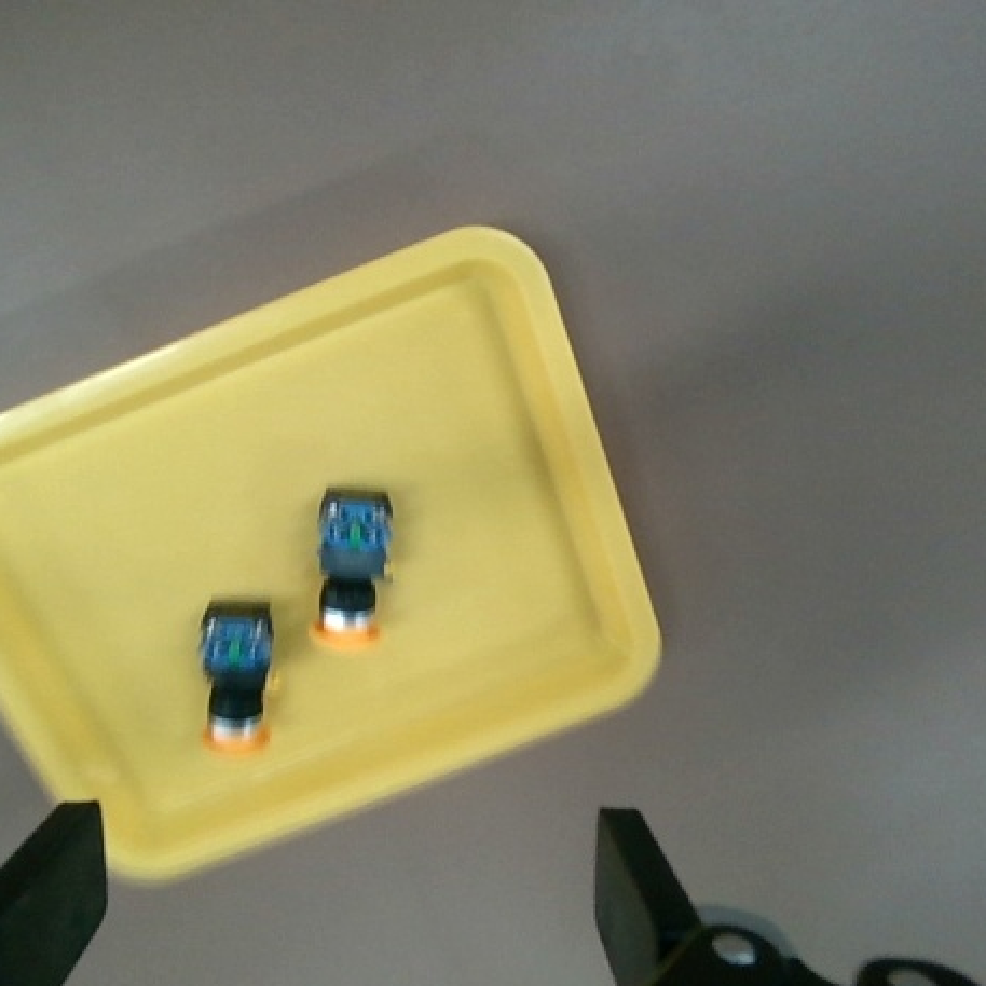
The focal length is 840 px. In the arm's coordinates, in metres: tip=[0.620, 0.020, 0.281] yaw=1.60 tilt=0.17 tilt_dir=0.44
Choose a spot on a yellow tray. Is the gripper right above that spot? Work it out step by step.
Yellow tray: at (67, 533)
Going straight down, the gripper lands at: (351, 499)
Gap right in the image ≈ -0.147 m
Gap up in the image ≈ -0.019 m
Image right, in the arm's axes = (cos(yaw), sin(yaw)) = (cos(1.60), sin(1.60)) = (-0.029, 1.000)
Image up, in the arm's axes = (-sin(yaw), cos(yaw)) = (-1.000, -0.029)
Move = gap right × image right + gap up × image up = -0.147 × (-0.029, 1.000) + (-0.019) × (-1.000, -0.029) = (0.023, -0.146) m
Target = tip + move = (0.620, 0.020) + (0.023, -0.146) = (0.643, -0.126) m
Distance to move = √(0.023² + (-0.146)²) = 0.148 m
Lined up (within 0.02 m)? 0.148 ≥ 0.02, so no
